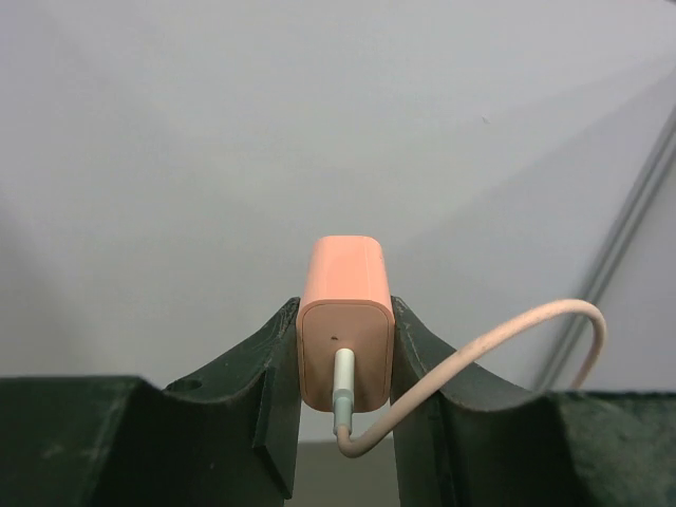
Where along the depth axis is point 92,141, counting from the camera (centimetres)? Roughly is fine.
Answer:
51 cm
How far is point 453,488 from where the picture was taken (centimetres)? Roughly is fine.
Answer:
7 cm
Is point 445,269 or is point 143,248 the farther one from the camera?
Answer:
Point 445,269
Tell me which of point 490,311 and point 489,169 sits nearer to the lens.
Answer:
Point 489,169
From this vantage point, how far off is point 132,332 (centimetres)? Roughly is fine.
Answer:
66 cm
how far away is point 490,311 from point 143,248
Use centimetres. Roughly is fine.
Answer:
63 cm
